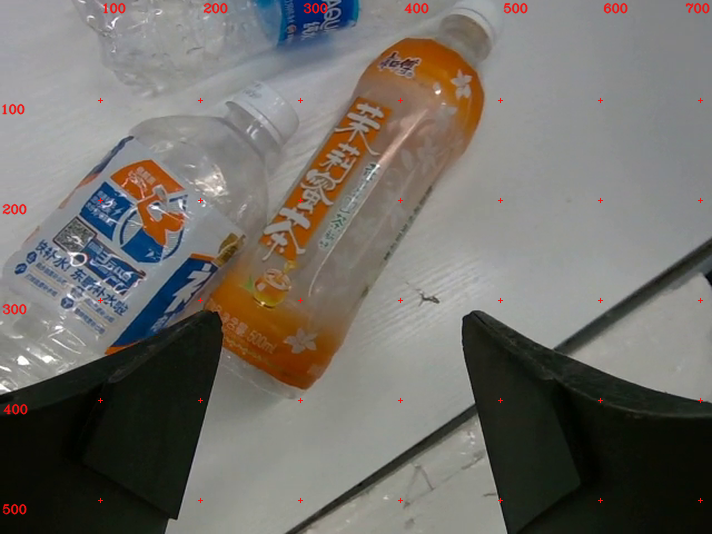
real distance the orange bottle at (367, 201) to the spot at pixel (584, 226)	17cm
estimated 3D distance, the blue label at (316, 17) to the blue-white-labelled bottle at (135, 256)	14cm
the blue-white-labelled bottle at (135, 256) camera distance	16cm
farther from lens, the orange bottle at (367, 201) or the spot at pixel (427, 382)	the spot at pixel (427, 382)
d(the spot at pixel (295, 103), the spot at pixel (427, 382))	18cm
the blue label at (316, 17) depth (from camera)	20cm
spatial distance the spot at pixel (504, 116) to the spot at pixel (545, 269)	10cm
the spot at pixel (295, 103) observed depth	24cm
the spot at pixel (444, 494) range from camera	26cm
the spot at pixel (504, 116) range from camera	27cm
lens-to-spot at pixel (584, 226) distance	28cm
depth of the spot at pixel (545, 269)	28cm
